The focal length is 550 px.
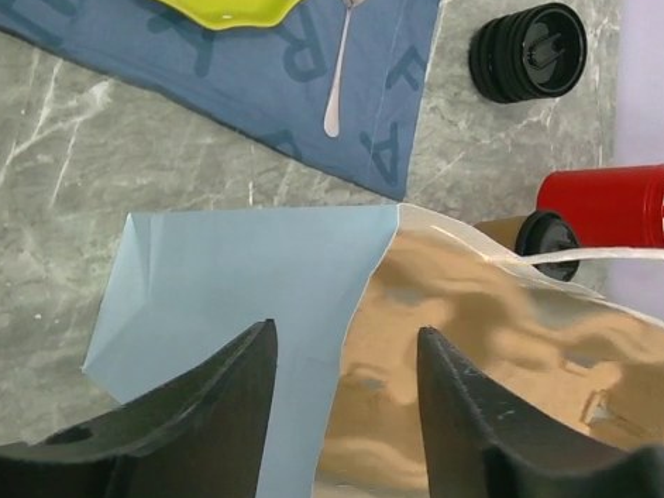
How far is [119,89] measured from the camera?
1.255 ft

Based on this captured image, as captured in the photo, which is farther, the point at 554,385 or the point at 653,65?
the point at 653,65

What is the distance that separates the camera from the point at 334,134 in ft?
1.597

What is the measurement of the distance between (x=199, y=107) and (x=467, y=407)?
0.368 m

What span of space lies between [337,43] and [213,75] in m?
0.124

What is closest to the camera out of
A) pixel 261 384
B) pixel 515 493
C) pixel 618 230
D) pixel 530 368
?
pixel 515 493

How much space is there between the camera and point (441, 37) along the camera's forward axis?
56.6 centimetres

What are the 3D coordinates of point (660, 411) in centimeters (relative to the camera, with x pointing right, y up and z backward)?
(14.9, -7.3, -23.7)

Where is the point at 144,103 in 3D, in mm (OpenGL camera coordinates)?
(-129, 100, -392)

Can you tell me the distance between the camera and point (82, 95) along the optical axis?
14.54 inches

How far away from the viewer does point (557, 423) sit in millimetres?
80

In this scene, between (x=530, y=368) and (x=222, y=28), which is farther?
(x=222, y=28)

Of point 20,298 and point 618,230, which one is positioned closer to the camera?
point 20,298

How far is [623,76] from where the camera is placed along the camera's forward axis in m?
0.808

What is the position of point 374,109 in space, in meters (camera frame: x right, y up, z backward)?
(0.040, 0.128, -0.513)

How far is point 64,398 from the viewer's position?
1.209ft

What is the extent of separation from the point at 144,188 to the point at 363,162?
198 mm

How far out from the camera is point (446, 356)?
0.114 m

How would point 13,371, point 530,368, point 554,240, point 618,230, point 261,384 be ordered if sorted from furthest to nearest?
1. point 618,230
2. point 554,240
3. point 13,371
4. point 530,368
5. point 261,384

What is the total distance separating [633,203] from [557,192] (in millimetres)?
98

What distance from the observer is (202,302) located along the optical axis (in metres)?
0.272

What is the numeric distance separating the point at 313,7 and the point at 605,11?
0.520 metres

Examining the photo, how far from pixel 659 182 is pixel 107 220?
0.544 m
